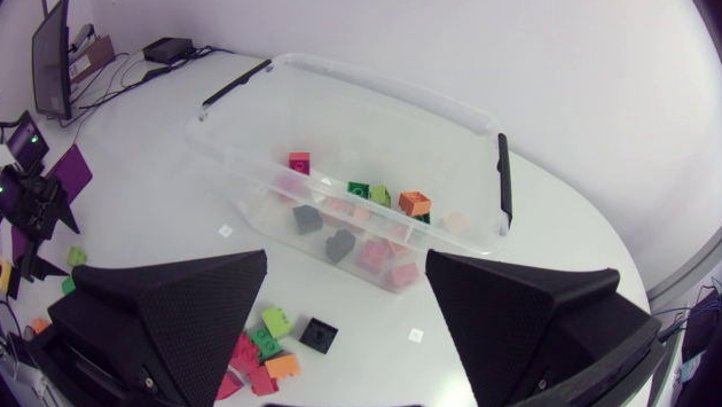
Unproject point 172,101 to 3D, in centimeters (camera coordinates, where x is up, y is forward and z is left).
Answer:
(24.9, 48.8, 46.8)

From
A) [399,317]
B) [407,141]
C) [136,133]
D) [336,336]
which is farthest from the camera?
[136,133]

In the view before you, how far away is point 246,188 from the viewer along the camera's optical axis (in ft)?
0.77

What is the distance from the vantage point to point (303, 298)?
0.951 ft

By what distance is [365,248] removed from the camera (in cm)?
23.2

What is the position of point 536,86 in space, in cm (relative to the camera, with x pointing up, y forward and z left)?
(23.4, 40.9, -36.8)

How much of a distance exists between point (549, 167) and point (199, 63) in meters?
1.04

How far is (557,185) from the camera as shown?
48.8 cm

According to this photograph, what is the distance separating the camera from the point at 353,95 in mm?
299

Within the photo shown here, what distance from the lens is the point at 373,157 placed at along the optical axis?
0.35m

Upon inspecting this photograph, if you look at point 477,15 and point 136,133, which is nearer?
point 477,15

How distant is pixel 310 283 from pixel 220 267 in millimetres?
251

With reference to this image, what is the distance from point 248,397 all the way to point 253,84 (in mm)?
348

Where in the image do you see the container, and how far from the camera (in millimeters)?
[371, 91], 288 millimeters

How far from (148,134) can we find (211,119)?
14.92 inches

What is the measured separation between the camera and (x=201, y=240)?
1.013 ft

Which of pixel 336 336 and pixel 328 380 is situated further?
pixel 336 336

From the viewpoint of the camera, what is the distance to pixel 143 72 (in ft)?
1.92
